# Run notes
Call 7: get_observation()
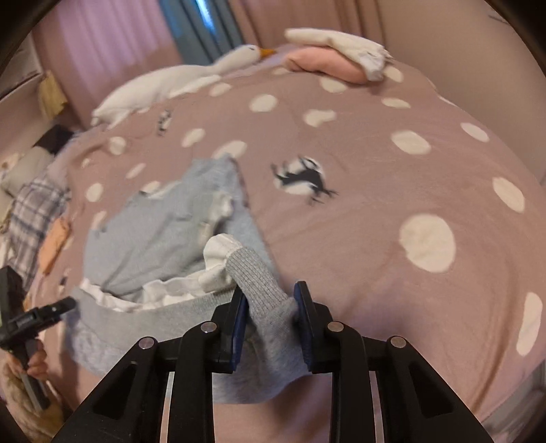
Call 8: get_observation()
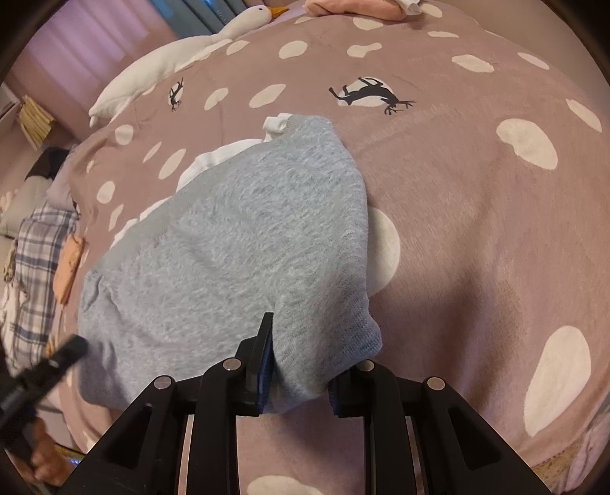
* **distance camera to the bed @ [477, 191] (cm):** 11.5
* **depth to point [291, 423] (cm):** 10.6
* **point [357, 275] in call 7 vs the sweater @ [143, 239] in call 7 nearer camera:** point [357, 275] in call 7
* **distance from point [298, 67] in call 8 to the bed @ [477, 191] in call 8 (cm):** 36.7
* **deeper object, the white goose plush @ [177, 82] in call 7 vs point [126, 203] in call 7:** white goose plush @ [177, 82] in call 7
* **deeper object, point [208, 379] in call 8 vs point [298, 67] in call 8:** point [298, 67] in call 8
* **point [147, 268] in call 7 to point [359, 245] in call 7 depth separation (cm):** 3.5
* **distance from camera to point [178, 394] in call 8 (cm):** 6.3
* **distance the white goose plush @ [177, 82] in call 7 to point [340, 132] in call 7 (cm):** 66.9
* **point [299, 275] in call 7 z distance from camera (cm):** 18.2
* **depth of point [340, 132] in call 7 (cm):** 30.5
